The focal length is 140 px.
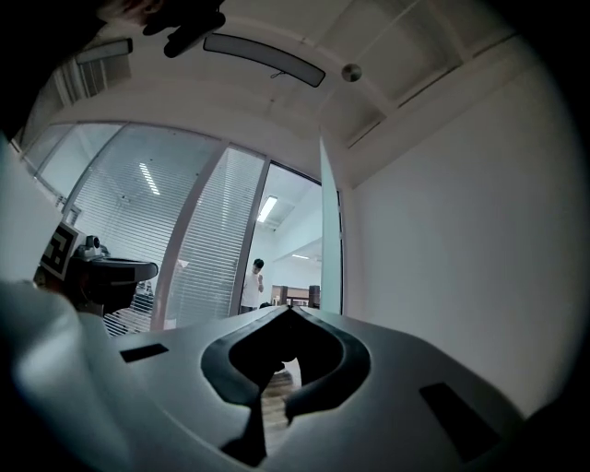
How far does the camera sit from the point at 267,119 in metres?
1.490

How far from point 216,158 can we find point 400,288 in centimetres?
192.2

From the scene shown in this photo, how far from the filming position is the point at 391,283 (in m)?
1.052

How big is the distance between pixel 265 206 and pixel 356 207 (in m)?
2.034

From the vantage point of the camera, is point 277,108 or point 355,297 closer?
point 355,297

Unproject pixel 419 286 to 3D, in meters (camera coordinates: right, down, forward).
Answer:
(0.985, 0.393, 0.830)

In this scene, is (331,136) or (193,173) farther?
(331,136)

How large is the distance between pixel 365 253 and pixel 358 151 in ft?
5.820

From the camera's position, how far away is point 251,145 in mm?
1227

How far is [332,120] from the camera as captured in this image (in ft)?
6.246

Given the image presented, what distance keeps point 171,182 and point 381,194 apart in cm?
197.3

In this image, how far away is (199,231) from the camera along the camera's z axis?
32.10 inches

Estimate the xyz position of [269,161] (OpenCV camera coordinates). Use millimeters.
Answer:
(-242, -739, 1273)

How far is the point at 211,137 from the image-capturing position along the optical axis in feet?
3.419

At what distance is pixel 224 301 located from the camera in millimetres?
769

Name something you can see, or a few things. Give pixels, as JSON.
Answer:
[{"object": "person", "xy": [252, 282]}, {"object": "white wall", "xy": [442, 230]}, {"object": "glass door", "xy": [330, 244]}]

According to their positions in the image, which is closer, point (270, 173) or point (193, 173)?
point (193, 173)

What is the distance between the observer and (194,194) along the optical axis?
2.783ft
